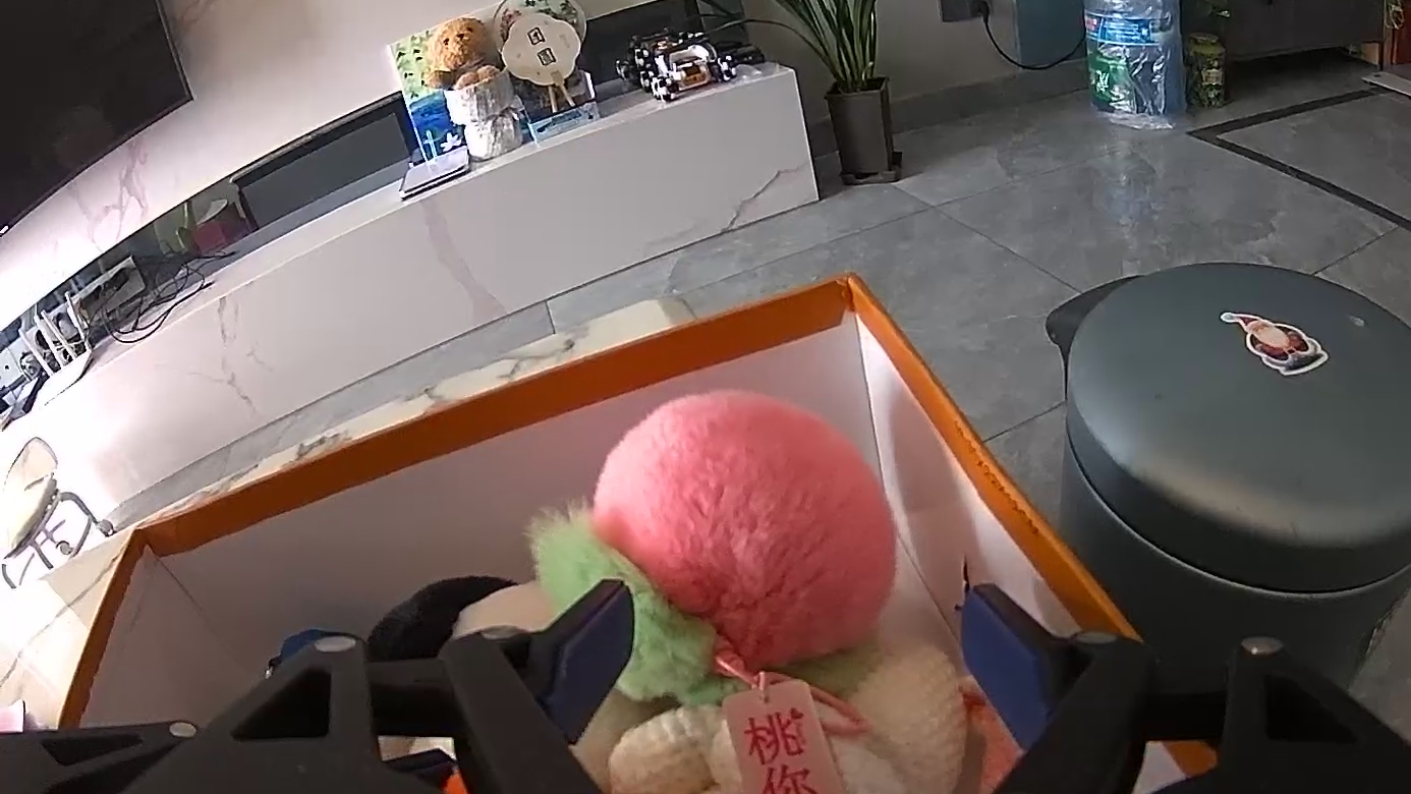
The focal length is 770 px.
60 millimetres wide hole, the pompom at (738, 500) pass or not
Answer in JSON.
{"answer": false}

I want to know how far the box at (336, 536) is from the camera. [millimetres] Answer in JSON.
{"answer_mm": 230}

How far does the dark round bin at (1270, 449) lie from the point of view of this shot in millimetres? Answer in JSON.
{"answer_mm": 300}

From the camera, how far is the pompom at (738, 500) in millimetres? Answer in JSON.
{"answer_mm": 169}

